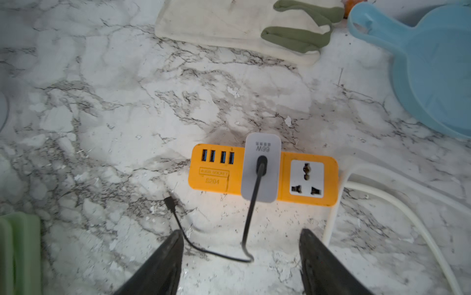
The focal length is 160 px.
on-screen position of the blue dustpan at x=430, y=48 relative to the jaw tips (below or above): above
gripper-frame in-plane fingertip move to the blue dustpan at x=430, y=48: right 237 mm / up 98 mm
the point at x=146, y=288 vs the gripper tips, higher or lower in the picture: lower
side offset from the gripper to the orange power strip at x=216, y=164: left 23 mm
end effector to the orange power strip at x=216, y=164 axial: 92 mm
